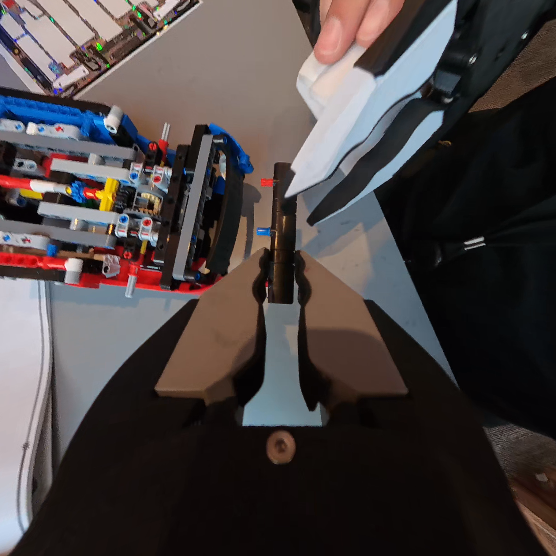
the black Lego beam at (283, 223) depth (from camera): 149 millimeters.
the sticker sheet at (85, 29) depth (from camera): 268 millimeters.
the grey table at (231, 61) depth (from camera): 259 millimeters.
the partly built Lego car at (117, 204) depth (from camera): 176 millimeters.
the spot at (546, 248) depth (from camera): 158 millimeters.
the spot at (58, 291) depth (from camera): 231 millimeters.
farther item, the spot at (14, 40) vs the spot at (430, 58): The spot at (14, 40).
